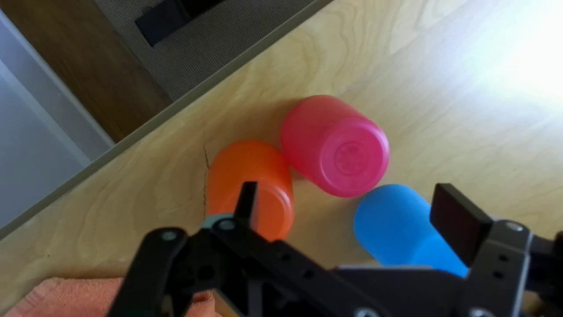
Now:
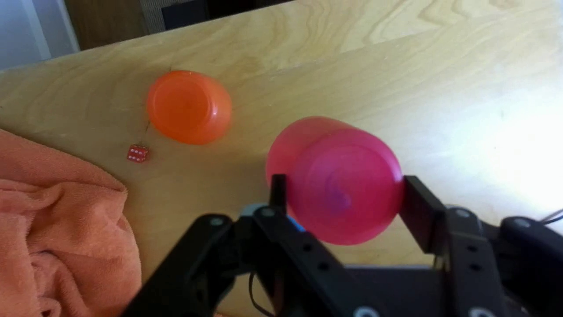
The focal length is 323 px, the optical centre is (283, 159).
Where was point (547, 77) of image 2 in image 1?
out of view
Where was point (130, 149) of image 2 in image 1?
hidden
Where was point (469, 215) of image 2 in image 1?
on the gripper
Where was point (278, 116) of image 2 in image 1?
hidden
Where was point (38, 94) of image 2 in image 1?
[78, 230]
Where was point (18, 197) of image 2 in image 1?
out of view
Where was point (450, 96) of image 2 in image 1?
[533, 54]
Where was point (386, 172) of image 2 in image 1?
moved
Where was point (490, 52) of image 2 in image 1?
out of view
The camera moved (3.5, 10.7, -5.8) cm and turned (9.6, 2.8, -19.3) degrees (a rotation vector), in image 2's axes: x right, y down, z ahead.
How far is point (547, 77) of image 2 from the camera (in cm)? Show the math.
Match in image 1: out of view, so can't triangulate
Depth ≈ 38.8 cm
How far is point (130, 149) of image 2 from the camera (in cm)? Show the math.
Match in image 1: hidden, so can't triangulate
Depth ≈ 32.7 cm
